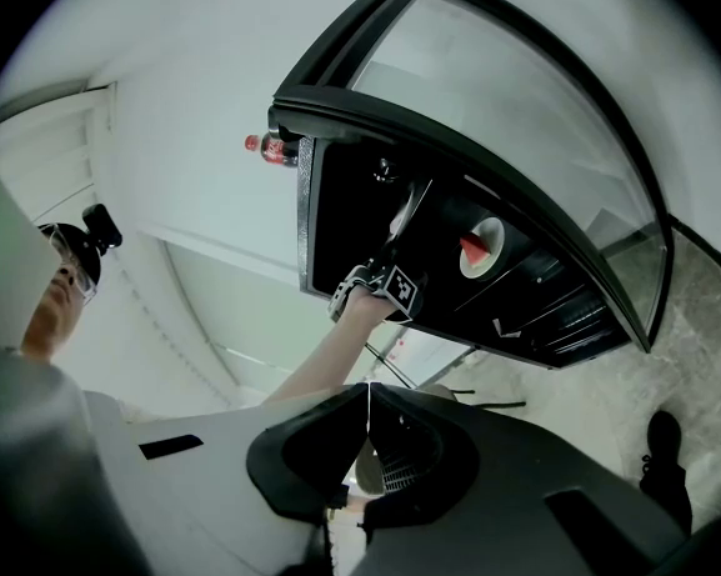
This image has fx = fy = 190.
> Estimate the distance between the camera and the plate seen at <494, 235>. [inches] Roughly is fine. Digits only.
14
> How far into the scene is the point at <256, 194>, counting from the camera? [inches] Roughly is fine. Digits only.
26
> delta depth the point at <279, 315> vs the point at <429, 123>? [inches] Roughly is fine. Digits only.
51
